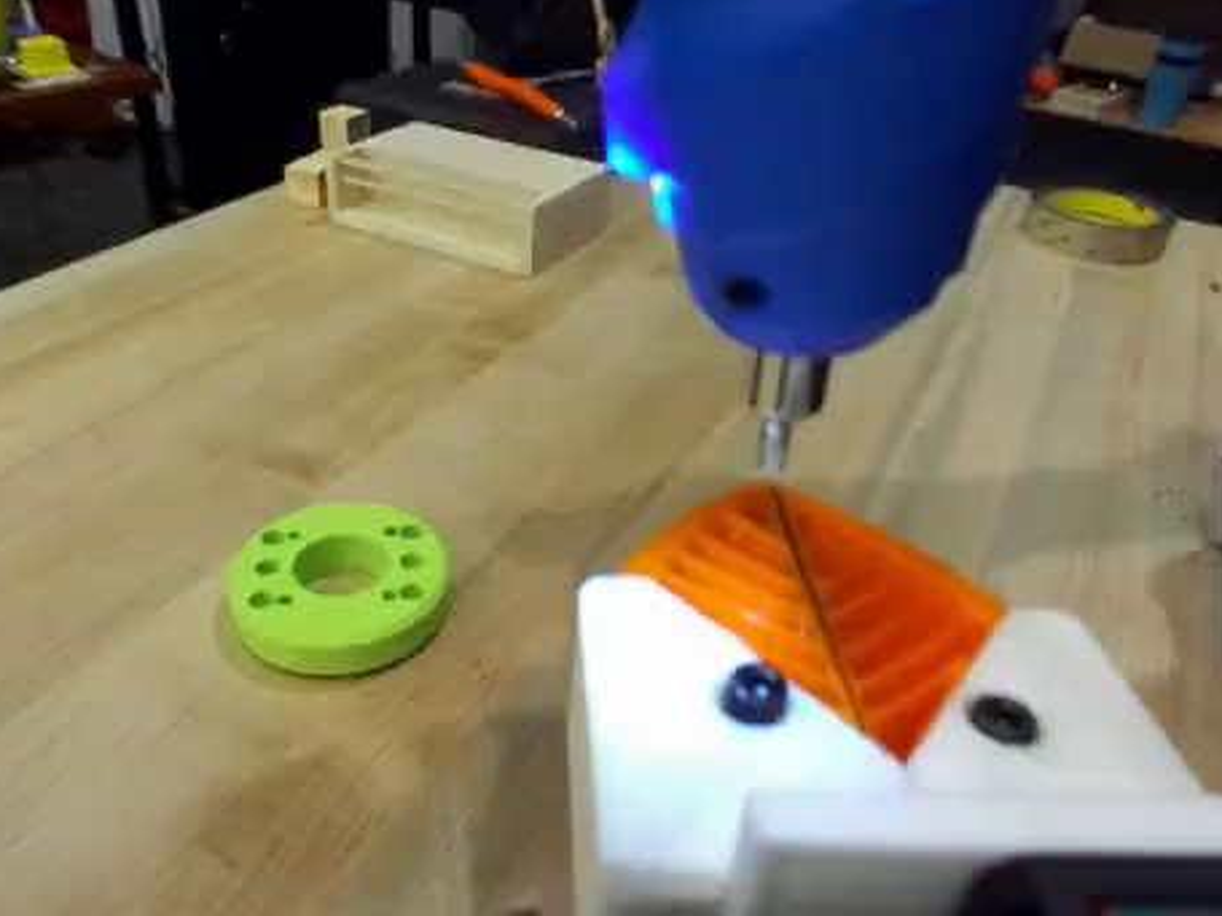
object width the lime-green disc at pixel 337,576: 8.4cm
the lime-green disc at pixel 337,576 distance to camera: 41.2cm
